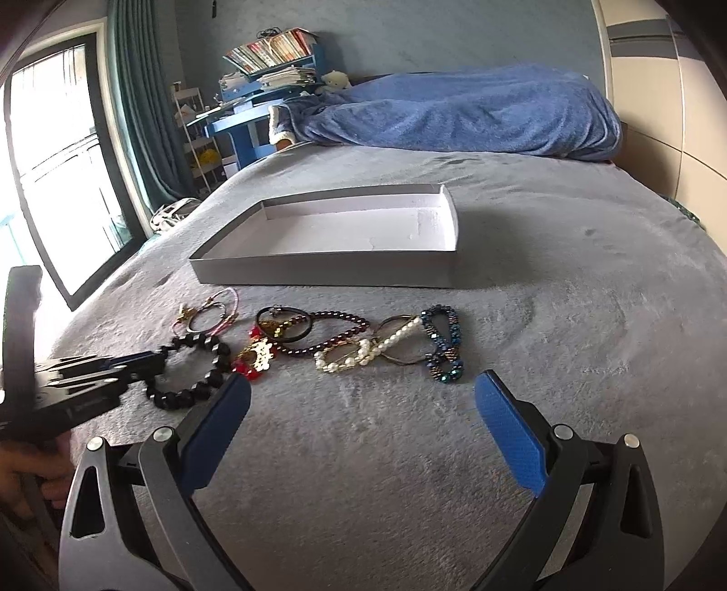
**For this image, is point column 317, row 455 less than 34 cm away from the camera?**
yes

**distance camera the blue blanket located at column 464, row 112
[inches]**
30.4 in

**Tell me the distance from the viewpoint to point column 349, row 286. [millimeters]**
258 mm

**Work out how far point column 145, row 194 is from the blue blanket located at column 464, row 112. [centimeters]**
196.7 cm

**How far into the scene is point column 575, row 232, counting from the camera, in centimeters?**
28.9 cm

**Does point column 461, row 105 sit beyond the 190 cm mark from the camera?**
no

